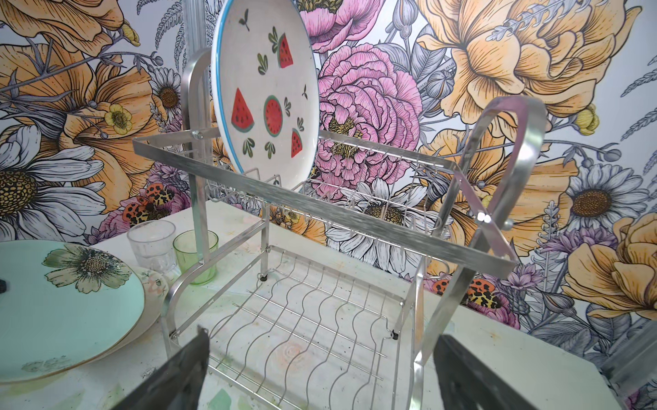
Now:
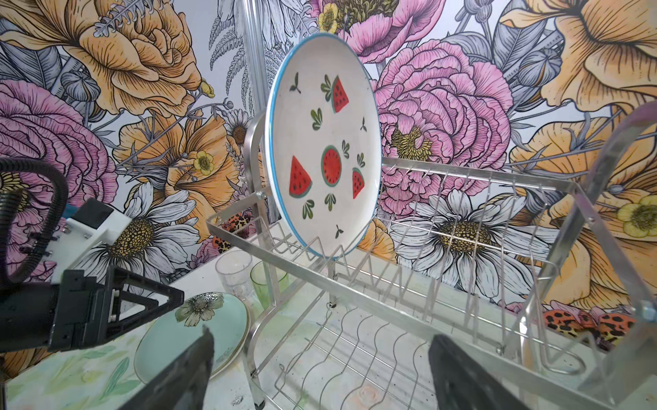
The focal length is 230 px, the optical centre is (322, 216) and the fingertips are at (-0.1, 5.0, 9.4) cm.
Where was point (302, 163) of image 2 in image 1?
[246, 100]
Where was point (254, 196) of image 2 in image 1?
[189, 134]
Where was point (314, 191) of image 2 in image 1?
[255, 133]
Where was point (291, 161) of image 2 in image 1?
[235, 92]
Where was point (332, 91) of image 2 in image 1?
[279, 46]
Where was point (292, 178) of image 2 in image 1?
[235, 109]
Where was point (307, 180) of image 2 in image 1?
[250, 119]
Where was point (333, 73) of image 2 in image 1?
[280, 29]
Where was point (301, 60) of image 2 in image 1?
[252, 0]
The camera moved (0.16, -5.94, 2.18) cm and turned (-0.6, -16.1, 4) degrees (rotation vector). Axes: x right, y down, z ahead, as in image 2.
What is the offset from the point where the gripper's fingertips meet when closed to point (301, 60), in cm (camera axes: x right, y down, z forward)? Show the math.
Same point in image 1: (252, 0)
Lens distortion: small
With the camera's turn undone = (252, 0) rotated by (0.6, 16.1, -4) degrees = (304, 10)
Shift in y = 10 − 60 = -50 px
Pixels from centre = 10 − 216 = -206 px
Depth = (focal length × move down − pixels from centre × move ahead) / shift = (230 × (-5.94) − (-206) × 2.18) / (-50) = (-1366.2 − (-449.08)) / (-50) = -917.12 / (-50) = 18.3 cm
Right of the camera ≈ -1.6 cm
Down from the camera ≈ -11.6 cm
Offset = (right, down, depth) − fingertips = (-1.6, -11.6, 18.3) − (-0.1, 5.0, 9.4) = (-1.5, -16.6, 8.9) cm
Would closing now pinch that exact spot? no
